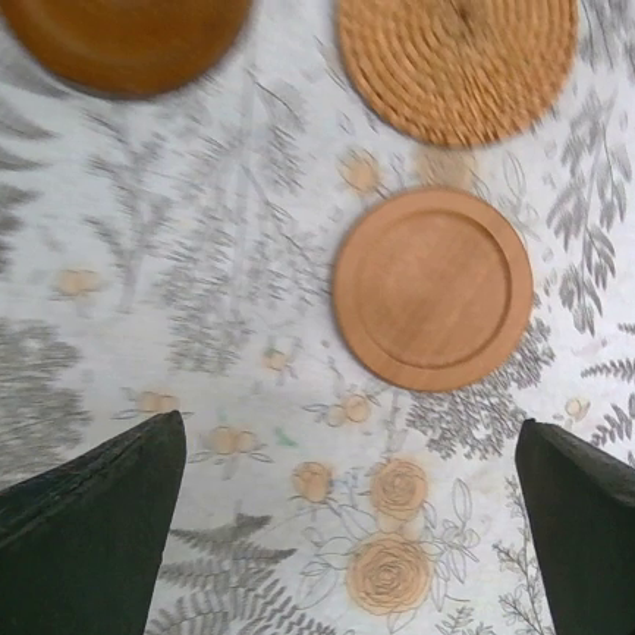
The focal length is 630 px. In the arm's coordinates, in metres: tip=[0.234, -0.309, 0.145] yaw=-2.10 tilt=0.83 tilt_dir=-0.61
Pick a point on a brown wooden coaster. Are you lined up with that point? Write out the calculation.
Brown wooden coaster: pixel (433, 282)
Where the gripper would land if lowered straight down: (328, 386)
Error right in the picture ≈ 0.046 m
Error up in the picture ≈ 0.046 m
Picture right, in the arm's axes = (cos(yaw), sin(yaw)) = (cos(-2.10), sin(-2.10)) = (-0.505, -0.863)
Picture up, in the arm's axes = (-sin(yaw), cos(yaw)) = (0.863, -0.505)
Move = error right * picture right + error up * picture up = 0.046 * (-0.505, -0.863) + 0.046 * (0.863, -0.505) = (0.016, -0.063) m
New position = tip + move = (0.234, -0.309) + (0.016, -0.063) = (0.250, -0.372) m
Length of the move = sqrt(0.016^2 + (-0.063)^2) = 0.065 m
Lined up (within 0.02 m)? 0.065 >= 0.02, so no
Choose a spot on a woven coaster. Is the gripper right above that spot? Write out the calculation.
Woven coaster: pixel (459, 65)
Where the gripper would land if lowered straight down: (328, 386)
Error right in the picture ≈ 0.056 m
Error up in the picture ≈ 0.140 m
Picture right, in the arm's axes = (cos(yaw), sin(yaw)) = (cos(-2.10), sin(-2.10)) = (-0.505, -0.863)
Picture up, in the arm's axes = (-sin(yaw), cos(yaw)) = (0.863, -0.505)
Move = error right * picture right + error up * picture up = 0.056 * (-0.505, -0.863) + 0.140 * (0.863, -0.505) = (0.093, -0.119) m
New position = tip + move = (0.234, -0.309) + (0.093, -0.119) = (0.327, -0.428) m
Length of the move = sqrt(0.093^2 + (-0.119)^2) = 0.151 m
Lined up (within 0.02 m)? 0.151 >= 0.02, so no
